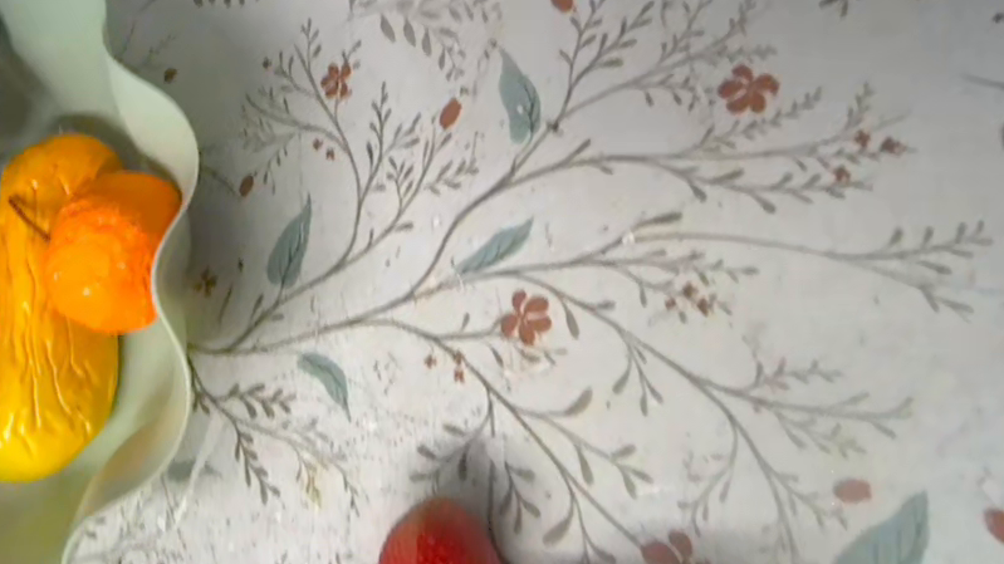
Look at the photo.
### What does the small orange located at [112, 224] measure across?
Approximately 3.5 centimeters.

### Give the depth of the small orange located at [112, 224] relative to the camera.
Approximately 27.2 centimeters.

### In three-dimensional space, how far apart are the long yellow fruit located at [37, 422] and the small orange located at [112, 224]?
Approximately 7.7 centimeters.

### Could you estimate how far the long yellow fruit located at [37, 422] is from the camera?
Approximately 29.5 centimeters.

